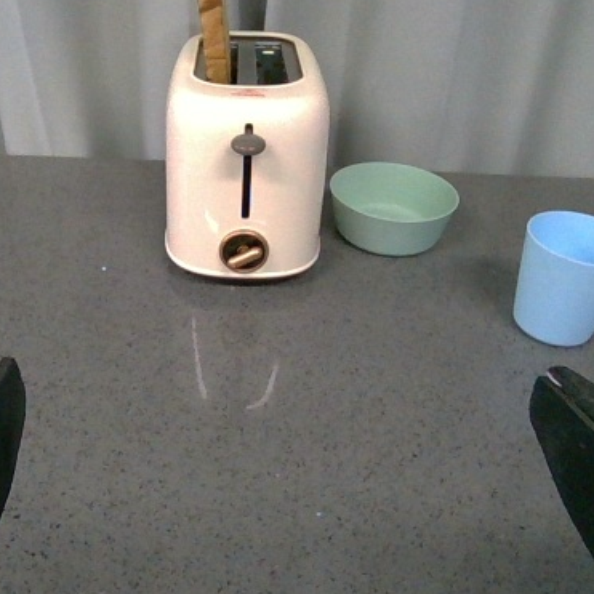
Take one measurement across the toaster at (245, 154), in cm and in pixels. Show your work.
Physical size ≈ 12.2 cm
Edges: (167, 153), (326, 157)
Size in the image = √((326 - 167)² + (157 - 153)²) = 159 px
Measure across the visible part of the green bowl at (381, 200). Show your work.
Physical size ≈ 11.8 cm
Edges: (333, 208), (455, 208)
Size in the image = 455 - 333 = 122 px
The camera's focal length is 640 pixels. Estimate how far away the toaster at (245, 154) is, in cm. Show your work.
Distance = focal length × physical size / size in the image = 640 × 12.2 / 159 = 49.1 cm
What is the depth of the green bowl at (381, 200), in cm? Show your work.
Distance = focal length × physical size / size in the image = 640 × 11.8 / 122 = 61.9 cm
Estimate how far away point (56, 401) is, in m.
0.428
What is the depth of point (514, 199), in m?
0.705
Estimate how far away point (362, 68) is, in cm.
70.1
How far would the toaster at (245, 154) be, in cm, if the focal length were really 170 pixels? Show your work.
Distance = focal length × physical size / size in the image = 170 × 12.2 / 159 = 13.0 cm
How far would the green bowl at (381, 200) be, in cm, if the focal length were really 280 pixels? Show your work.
Distance = focal length × physical size / size in the image = 280 × 11.8 / 122 = 27.1 cm
